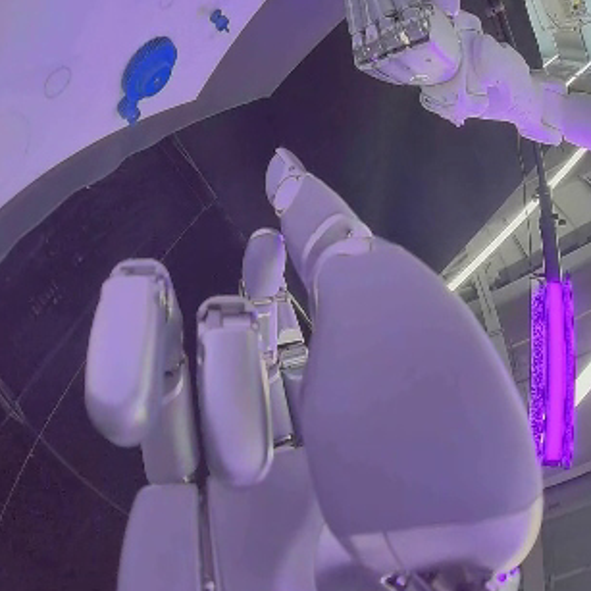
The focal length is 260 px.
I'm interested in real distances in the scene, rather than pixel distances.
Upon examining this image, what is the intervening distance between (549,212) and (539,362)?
315 millimetres

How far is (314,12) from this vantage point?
1.248ft

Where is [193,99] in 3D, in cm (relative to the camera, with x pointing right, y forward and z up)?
(-17.2, 35.7, 24.6)

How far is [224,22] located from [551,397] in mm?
738

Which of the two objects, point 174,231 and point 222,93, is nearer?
point 222,93

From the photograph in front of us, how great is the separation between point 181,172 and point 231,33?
2.429ft

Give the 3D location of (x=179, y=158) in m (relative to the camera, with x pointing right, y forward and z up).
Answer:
(-0.458, 0.911, 0.412)

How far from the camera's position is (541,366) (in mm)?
387

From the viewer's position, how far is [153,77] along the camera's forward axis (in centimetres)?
20.0

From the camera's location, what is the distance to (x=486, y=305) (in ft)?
6.855

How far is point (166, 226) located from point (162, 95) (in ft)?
2.105

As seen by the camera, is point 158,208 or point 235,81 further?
point 158,208

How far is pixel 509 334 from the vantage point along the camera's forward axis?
6.252 ft

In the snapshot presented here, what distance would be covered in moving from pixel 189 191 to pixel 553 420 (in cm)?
122.9

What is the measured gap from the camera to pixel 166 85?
260mm

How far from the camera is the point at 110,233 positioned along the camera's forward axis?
68.3 centimetres

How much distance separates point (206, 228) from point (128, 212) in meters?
0.304

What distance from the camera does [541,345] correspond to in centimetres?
39.9

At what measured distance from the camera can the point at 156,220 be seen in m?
0.819

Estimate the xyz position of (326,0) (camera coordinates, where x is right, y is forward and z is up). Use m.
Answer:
(0.035, 0.357, 0.435)
